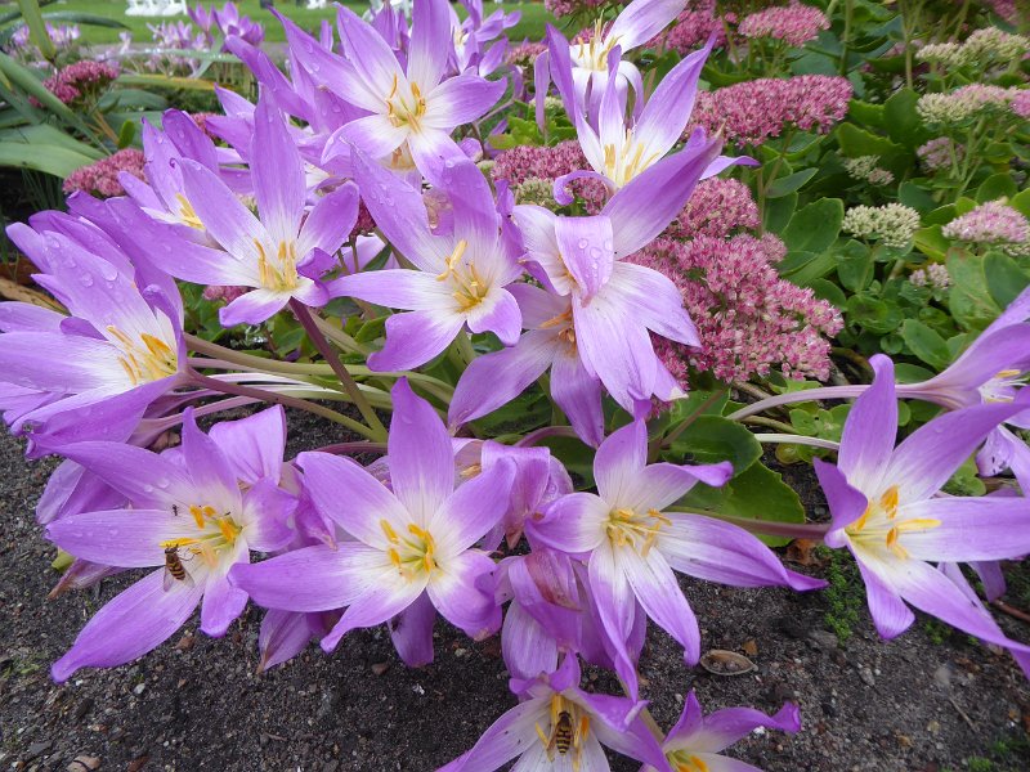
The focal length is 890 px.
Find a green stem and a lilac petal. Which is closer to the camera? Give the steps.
Green stem: at (339, 369), depth ≈ 37.1 cm
Lilac petal: at (725, 555), depth ≈ 31.2 cm
Depths: 31.2 < 37.1
Closer to the camera: lilac petal
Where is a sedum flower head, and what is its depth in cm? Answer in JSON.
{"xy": [883, 224], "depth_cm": 51.1}
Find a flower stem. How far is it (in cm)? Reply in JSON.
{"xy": [798, 399], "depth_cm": 39.9}
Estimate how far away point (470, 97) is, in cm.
38.6
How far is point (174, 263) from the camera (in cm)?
34.0
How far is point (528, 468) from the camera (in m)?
0.315
